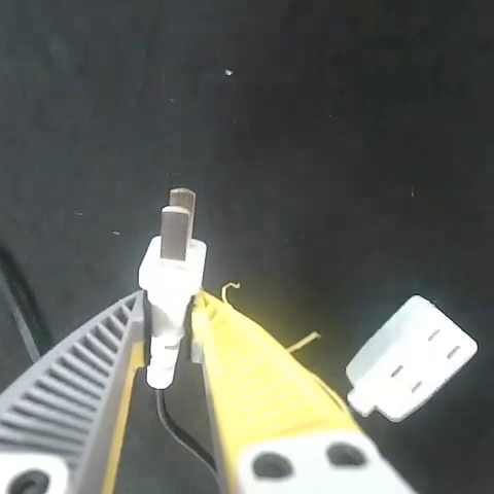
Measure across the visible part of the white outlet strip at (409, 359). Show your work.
Real span ≈ 5.6 cm
Edges: (358, 411), (449, 319)
Apparent span = √((449 − 358)² + (411 − 319)²) = 129 px
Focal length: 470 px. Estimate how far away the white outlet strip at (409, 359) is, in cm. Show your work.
Distance = focal length × real span / apparent span = 470 × 5.6 / 129 = 20.4 cm
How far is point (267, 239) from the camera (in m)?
0.207
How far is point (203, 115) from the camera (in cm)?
20.0
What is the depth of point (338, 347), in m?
0.213
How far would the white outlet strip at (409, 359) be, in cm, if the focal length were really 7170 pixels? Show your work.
Distance = focal length × real span / apparent span = 7170 × 5.6 / 129 = 311.3 cm
